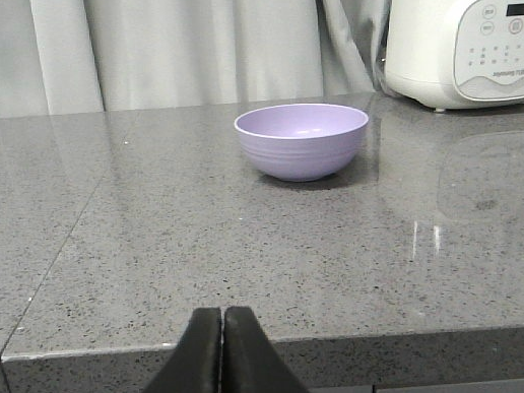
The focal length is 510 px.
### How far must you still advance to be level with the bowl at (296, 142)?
About 36 cm.

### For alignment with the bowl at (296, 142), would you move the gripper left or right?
Going by the photo, right.

